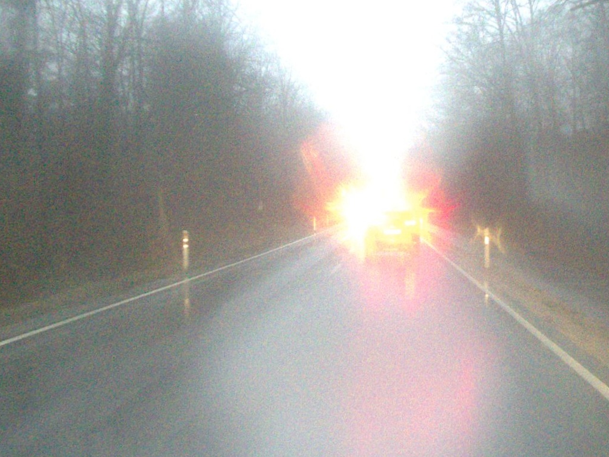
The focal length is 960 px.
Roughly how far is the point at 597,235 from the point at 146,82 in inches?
757

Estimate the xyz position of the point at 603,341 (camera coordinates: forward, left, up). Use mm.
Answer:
(11443, -3629, -1316)

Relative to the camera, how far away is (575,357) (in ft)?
33.2

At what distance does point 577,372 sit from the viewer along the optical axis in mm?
9656

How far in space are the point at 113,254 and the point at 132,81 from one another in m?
6.79

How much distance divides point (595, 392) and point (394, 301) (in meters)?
21.0

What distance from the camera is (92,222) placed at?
3606 centimetres

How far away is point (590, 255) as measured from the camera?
1533 inches

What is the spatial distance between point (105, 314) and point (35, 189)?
43.0 ft

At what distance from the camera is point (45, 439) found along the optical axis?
6864 mm

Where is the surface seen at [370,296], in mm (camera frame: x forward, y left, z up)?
(29429, -1998, -1983)

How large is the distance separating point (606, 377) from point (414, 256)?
20.9 meters

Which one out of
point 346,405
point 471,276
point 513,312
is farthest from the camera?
point 471,276

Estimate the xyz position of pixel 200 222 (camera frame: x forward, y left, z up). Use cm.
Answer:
(2725, 285, 15)

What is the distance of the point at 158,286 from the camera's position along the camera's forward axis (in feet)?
66.9

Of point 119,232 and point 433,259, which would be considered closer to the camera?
point 433,259

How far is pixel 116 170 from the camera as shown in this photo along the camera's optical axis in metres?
44.4

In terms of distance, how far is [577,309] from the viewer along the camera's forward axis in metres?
15.7

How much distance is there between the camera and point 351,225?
29484mm

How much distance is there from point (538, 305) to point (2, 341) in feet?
27.2

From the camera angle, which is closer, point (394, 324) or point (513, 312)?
point (513, 312)

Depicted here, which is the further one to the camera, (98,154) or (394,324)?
(98,154)

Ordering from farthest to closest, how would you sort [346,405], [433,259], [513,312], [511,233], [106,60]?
[106,60]
[433,259]
[511,233]
[513,312]
[346,405]
